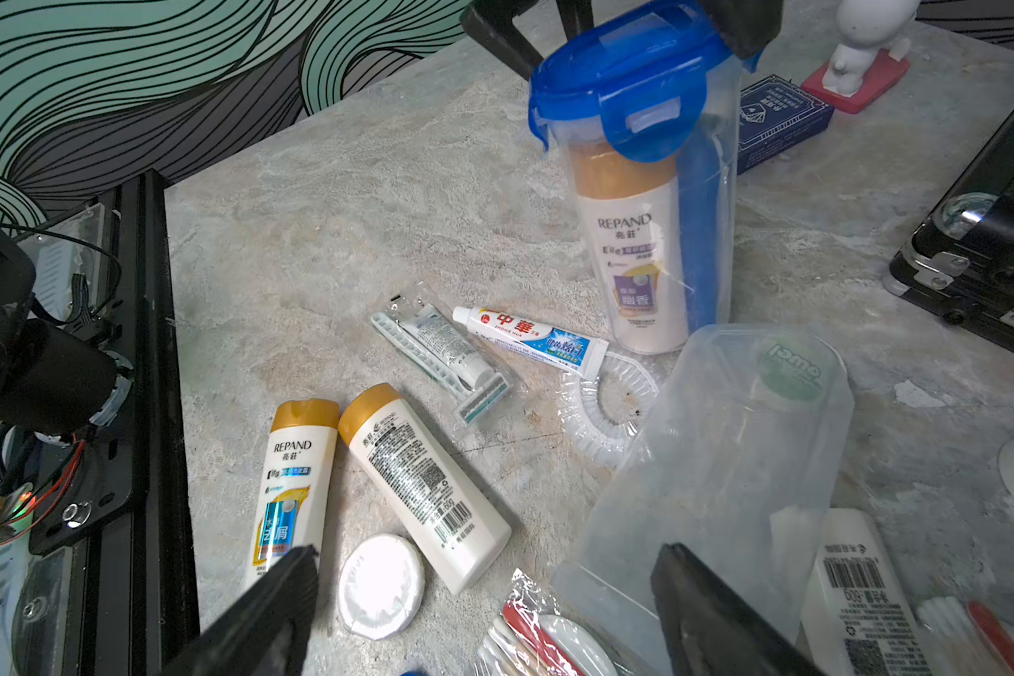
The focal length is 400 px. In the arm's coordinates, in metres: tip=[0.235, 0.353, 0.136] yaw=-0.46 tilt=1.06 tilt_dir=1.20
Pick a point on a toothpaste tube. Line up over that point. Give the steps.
Toothpaste tube: at (540, 341)
Spot straight below the gripper: (522, 599)
Gap right in the image ≈ 0.020 m
Gap up in the image ≈ 0.134 m
Image right, in the arm's axes = (cos(yaw), sin(yaw)) = (cos(-0.46), sin(-0.46)) = (0.896, -0.444)
Image up, in the arm's axes = (-sin(yaw), cos(yaw)) = (0.444, 0.896)
Move = gap right * image right + gap up * image up = 0.020 * (0.896, -0.444) + 0.134 * (0.444, 0.896) = (0.077, 0.111) m
New position = tip + move = (0.235, 0.353) + (0.077, 0.111) = (0.312, 0.464) m
Distance to move = sqrt(0.077^2 + 0.111^2) = 0.135 m
Lined up already (within 0.02 m)? 0.135 >= 0.02, so no
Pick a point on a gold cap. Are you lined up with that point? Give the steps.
Gold cap: at (381, 393)
Spot straight below the gripper: (522, 599)
Gap right in the image ≈ -0.084 m
Gap up in the image ≈ 0.107 m
Image right, in the arm's axes = (cos(yaw), sin(yaw)) = (cos(-0.46), sin(-0.46)) = (0.896, -0.444)
Image up, in the arm's axes = (-sin(yaw), cos(yaw)) = (0.444, 0.896)
Move = gap right * image right + gap up * image up = -0.084 * (0.896, -0.444) + 0.107 * (0.444, 0.896) = (-0.028, 0.133) m
New position = tip + move = (0.235, 0.353) + (-0.028, 0.133) = (0.207, 0.486) m
Distance to move = sqrt((-0.028)^2 + 0.133^2) = 0.136 m
Lined up (within 0.02 m)? 0.136 >= 0.02, so no
